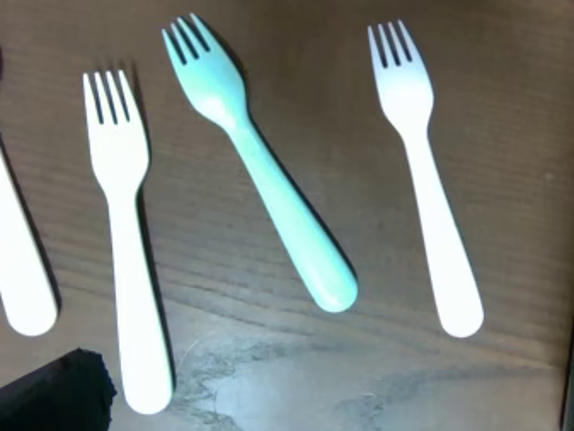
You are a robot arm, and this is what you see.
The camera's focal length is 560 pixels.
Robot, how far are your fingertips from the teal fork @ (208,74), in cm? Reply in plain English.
Approximately 19.4 cm.
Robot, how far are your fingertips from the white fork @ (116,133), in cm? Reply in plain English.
Approximately 20.8 cm.
